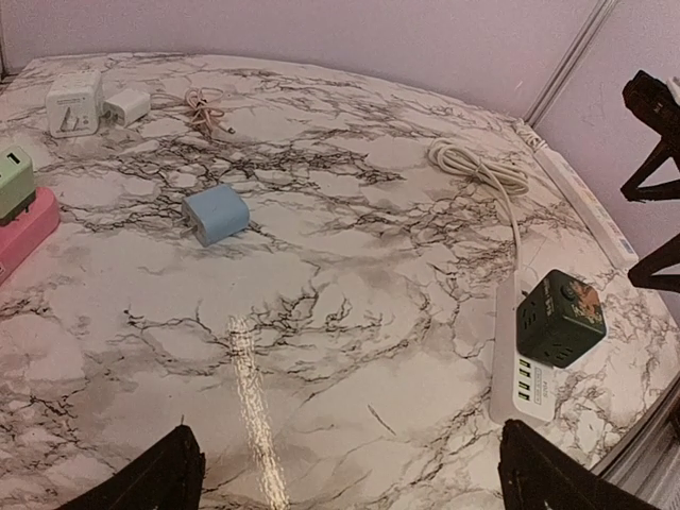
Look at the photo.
Query: To place the white USB socket block at pixel (74, 100) at the dark green cube adapter at pixel (560, 319), would a person move it down or up in the picture?
Result: down
Query: Which direction, right or left, gets the dark green cube adapter at pixel (560, 319) over to the white USB socket block at pixel (74, 100)?
Result: left
